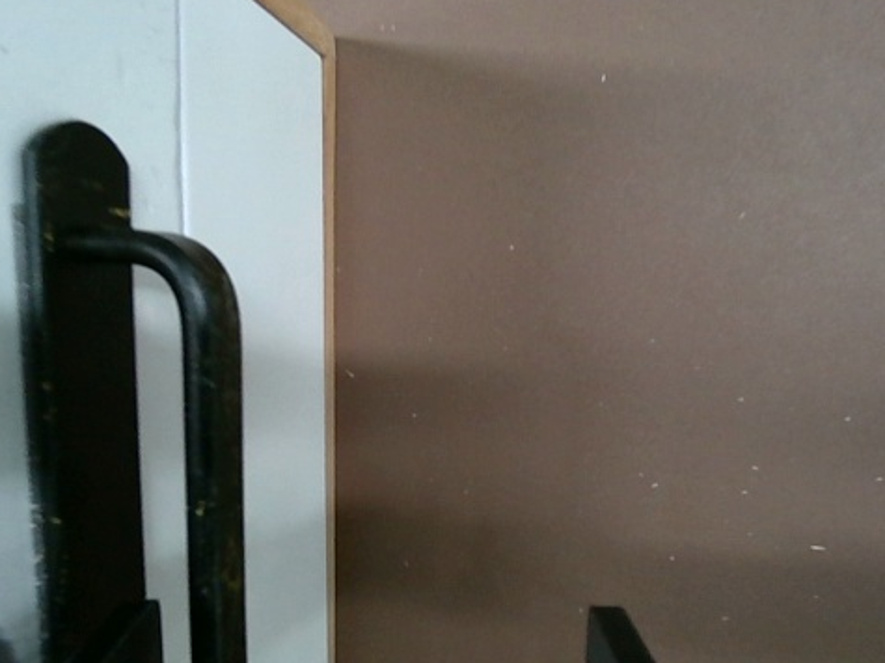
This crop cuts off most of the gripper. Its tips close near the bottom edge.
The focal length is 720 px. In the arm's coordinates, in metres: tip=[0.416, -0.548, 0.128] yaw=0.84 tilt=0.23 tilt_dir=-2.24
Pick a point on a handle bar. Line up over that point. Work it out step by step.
Handle bar: at (209, 479)
Spot straight below the gripper: (471, 492)
Error right in the image ≈ -0.024 m
Error up in the image ≈ 0.045 m
Image right, in the arm's axes = (cos(yaw), sin(yaw)) = (cos(0.84), sin(0.84)) = (0.667, 0.745)
Image up, in the arm's axes = (-sin(yaw), cos(yaw)) = (-0.745, 0.667)
Move = error right × image right + error up × image up = -0.024 × (0.667, 0.745) + 0.045 × (-0.745, 0.667) = (-0.050, 0.012) m
Target = tip + move = (0.416, -0.548) + (-0.050, 0.012) = (0.366, -0.536) m
Length of the move = √((-0.050)² + 0.012²) = 0.051 m
Already lined up (within 0.02 m)? 0.051 ≥ 0.02, so no
